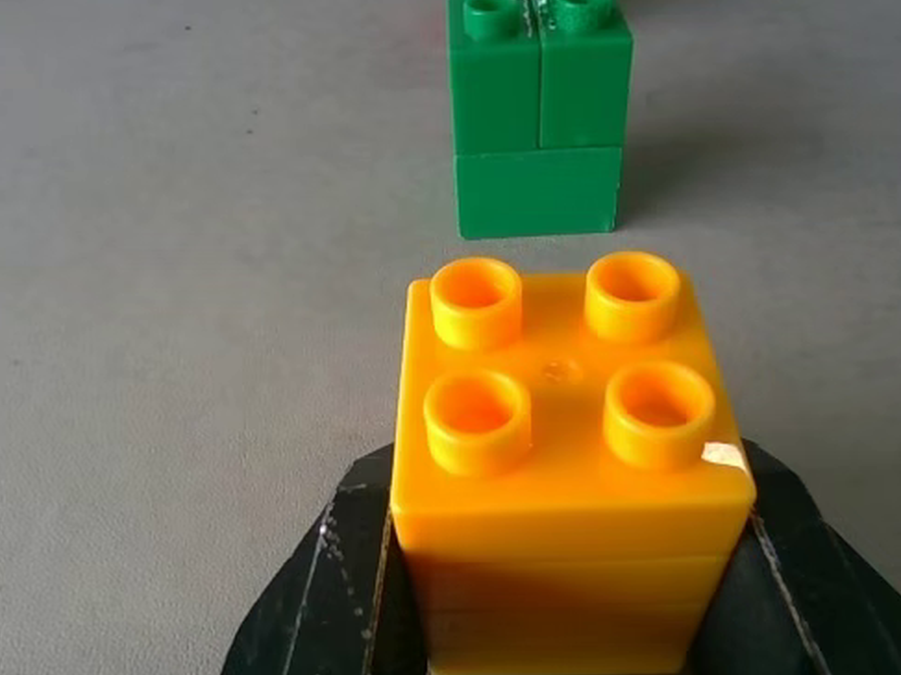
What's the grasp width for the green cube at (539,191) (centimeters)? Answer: 1.7
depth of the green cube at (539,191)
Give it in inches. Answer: 5.5
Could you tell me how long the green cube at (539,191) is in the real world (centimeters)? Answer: 3.1
